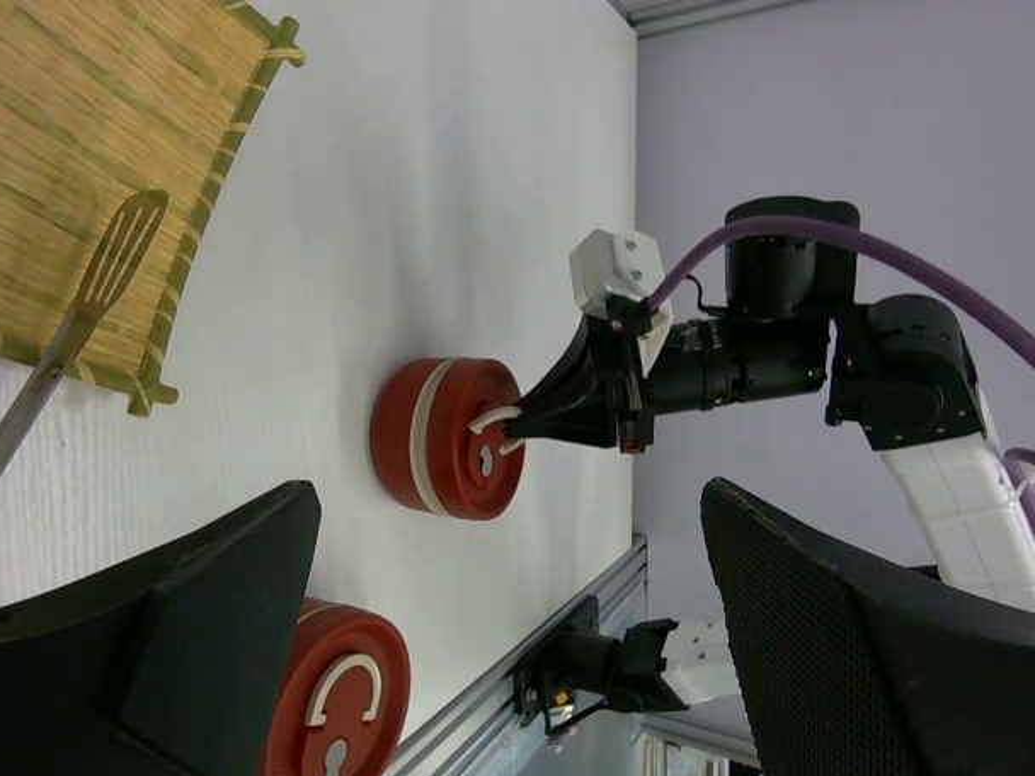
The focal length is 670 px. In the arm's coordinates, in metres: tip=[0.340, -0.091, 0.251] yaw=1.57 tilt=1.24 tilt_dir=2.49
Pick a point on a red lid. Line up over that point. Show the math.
Red lid: pixel (341, 713)
Spot straight below the gripper: (10, 453)
Offset right in the picture ≈ 0.137 m
Offset up in the picture ≈ -0.153 m
Picture right, in the arm's axes = (cos(yaw), sin(yaw)) = (cos(1.57), sin(1.57)) = (0.001, 1.000)
Picture up, in the arm's axes = (-sin(yaw), cos(yaw)) = (-1.000, 0.001)
Move = offset right × picture right + offset up × picture up = 0.137 × (0.001, 1.000) + (-0.153) × (-1.000, 0.001) = (0.153, 0.137) m
New position = tip + move = (0.340, -0.091) + (0.153, 0.137) = (0.493, 0.046) m
Distance to move = √(0.153² + 0.137²) = 0.205 m
Lined up to begin with (within 0.02 m)? 0.205 ≥ 0.02, so no
